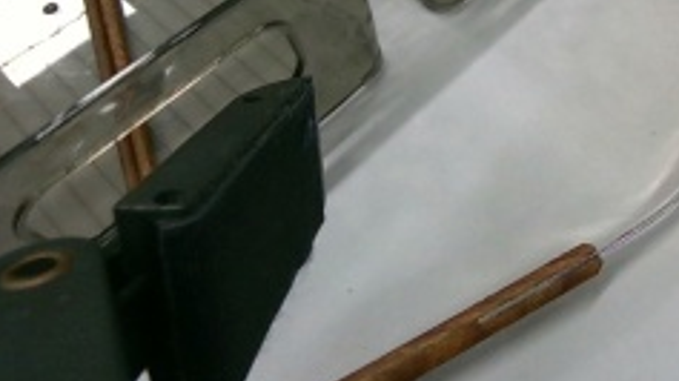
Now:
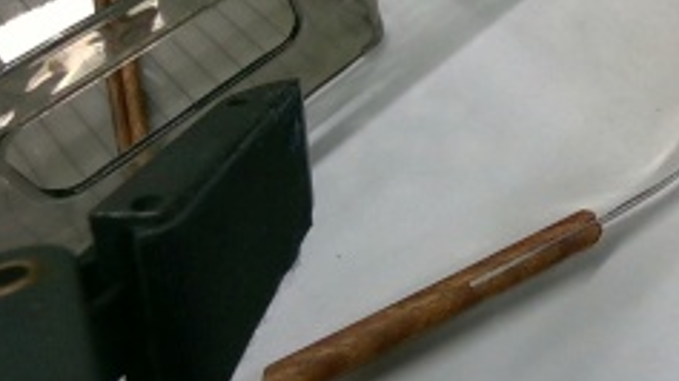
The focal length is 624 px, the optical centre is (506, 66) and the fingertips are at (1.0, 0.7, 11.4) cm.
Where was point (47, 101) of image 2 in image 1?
[67, 166]
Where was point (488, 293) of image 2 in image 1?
[495, 329]
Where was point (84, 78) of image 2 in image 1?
[101, 140]
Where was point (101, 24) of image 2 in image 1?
[117, 91]
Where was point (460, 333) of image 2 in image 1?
[468, 367]
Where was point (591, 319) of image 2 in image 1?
[593, 347]
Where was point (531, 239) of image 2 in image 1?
[535, 273]
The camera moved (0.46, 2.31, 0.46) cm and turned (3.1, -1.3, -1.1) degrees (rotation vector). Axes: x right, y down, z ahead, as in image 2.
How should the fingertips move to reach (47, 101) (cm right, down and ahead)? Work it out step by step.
Same point in image 1: (67, 166)
Lens distortion: small
With the camera's turn undone = (67, 166) rotated by (-3.1, 1.3, 1.1) degrees = (82, 191)
Shift in y = 191 - 101 = 90 px
Pixels from centre = 191 - 66 = 125 px
Depth = (focal length · move down - pixels from centre · move ahead) / shift = (624 · 2.31 - 125 · 0.46) / 90 = (1441.44 - 57.5) / 90 = 1383.94 / 90 = 15.4 cm
Right of the camera ≈ -11.5 cm
Down from the camera ≈ 0.9 cm
From the fingertips = (right, down, depth) - fingertips = (-11.5, 0.9, 15.4) - (1.0, 0.7, 11.4) = (-12.5, 0.2, 4.0) cm
Would the fingertips close on that exact spot? no
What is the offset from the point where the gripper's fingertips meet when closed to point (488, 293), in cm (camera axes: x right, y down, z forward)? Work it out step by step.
Same point in image 1: (495, 329)
Lens distortion: small
With the camera's turn undone = (495, 329) rotated by (-3.1, 1.3, 1.1) degrees = (504, 370)
Shift in y = 370 - 293 = 77 px
Pixels from centre = 370 - 66 = 304 px
Depth = (focal length · move down - pixels from centre · move ahead) / shift = (624 · 2.31 - 304 · 0.46) / 77 = (1441.44 - 139.84) / 77 = 1301.6 / 77 = 16.9 cm
Right of the camera = (x - centre x) · depth / focal length = (488 - 506) · 16.9 / 624 = -0.5 cm
Down from the camera = (y - centre y) · depth / focal length = (293 - 66) · 16.9 / 624 = 6.1 cm
From the fingertips = (right, down, depth) - fingertips = (-0.5, 6.1, 16.9) - (1.0, 0.7, 11.4) = (-1.5, 5.4, 5.5) cm
Would the fingertips close on that exact spot? no
